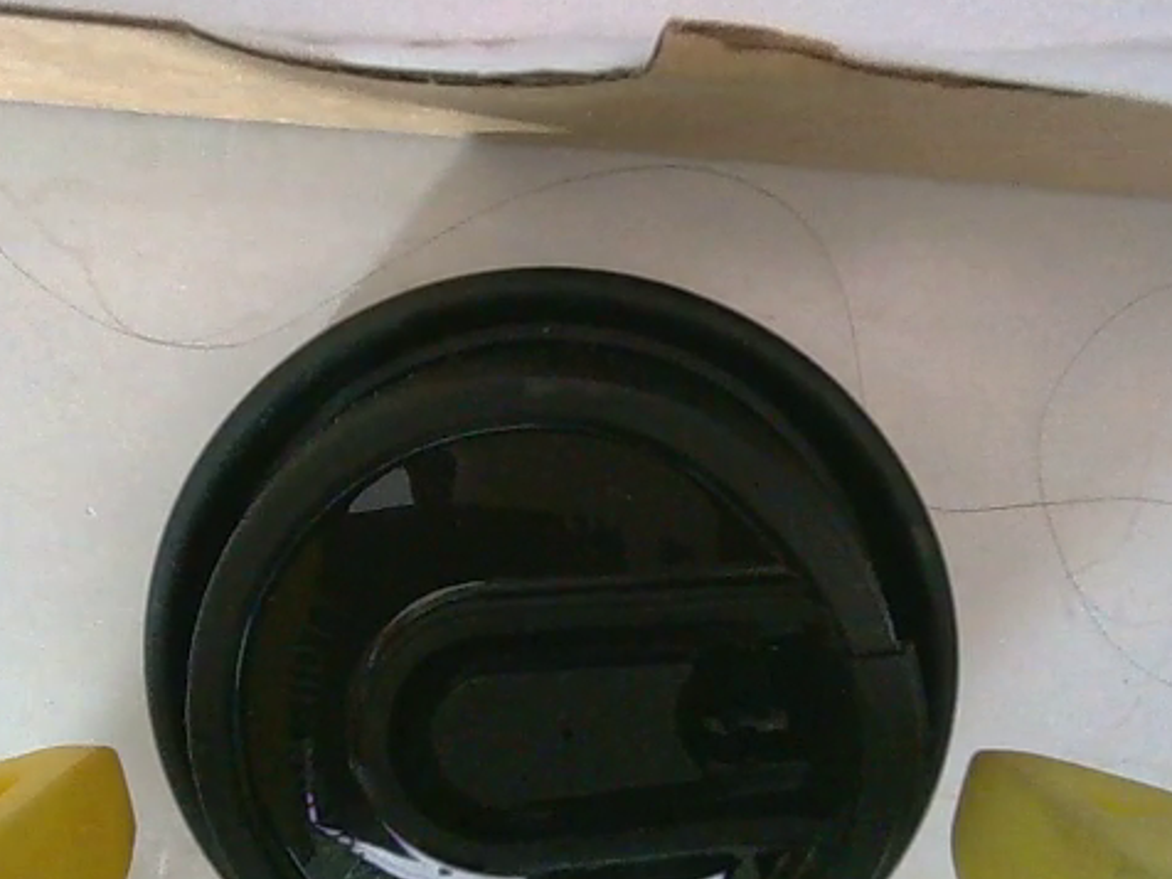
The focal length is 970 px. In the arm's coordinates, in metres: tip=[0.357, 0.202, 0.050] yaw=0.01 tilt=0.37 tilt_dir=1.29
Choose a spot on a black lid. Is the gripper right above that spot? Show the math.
Black lid: pixel (550, 606)
Where the gripper would land: (545, 796)
Gap right in the picture ≈ 0.000 m
Gap up in the picture ≈ 0.019 m
Picture right, in the arm's axes = (cos(yaw), sin(yaw)) = (cos(0.01), sin(0.01)) = (1.000, 0.010)
Picture up, in the arm's axes = (-sin(yaw), cos(yaw)) = (-0.010, 1.000)
Move = gap right × picture right + gap up × picture up = 0.000 × (1.000, 0.010) + 0.019 × (-0.010, 1.000) = (0.000, 0.019) m
New position = tip + move = (0.357, 0.202) + (0.000, 0.019) = (0.357, 0.221) m
Length of the move = √(0.000² + 0.019²) = 0.019 m
Lined up (within 0.02 m)? 0.019 < 0.02, so yes
